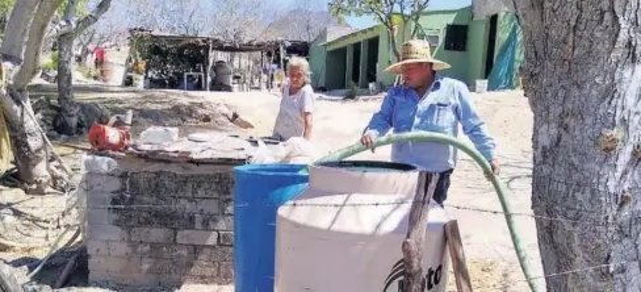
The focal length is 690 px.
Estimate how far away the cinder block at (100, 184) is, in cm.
496.5
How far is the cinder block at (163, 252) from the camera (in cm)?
501.6
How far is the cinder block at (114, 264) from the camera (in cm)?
504.7
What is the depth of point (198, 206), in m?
4.918
